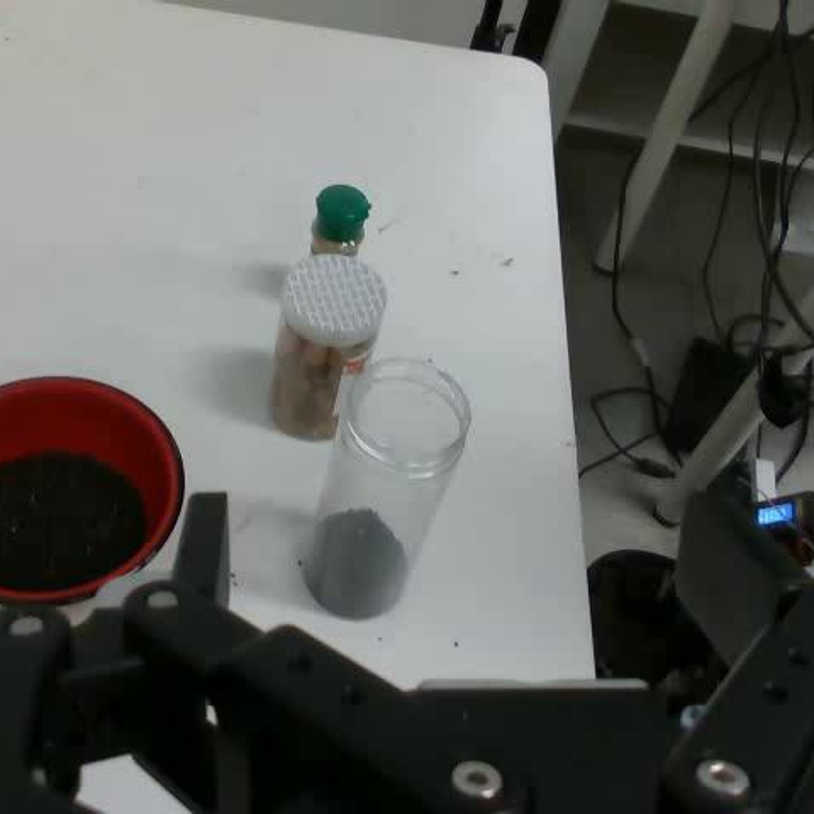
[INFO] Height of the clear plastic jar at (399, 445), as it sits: 6.9 inches.
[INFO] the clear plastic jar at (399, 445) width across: 2.3 inches.
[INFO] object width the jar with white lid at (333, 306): 2.3 inches.
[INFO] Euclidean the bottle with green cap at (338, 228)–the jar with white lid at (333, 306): 4.0 inches.
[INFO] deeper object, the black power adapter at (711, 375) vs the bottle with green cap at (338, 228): The black power adapter.
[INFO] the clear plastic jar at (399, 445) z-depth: 19.8 inches.
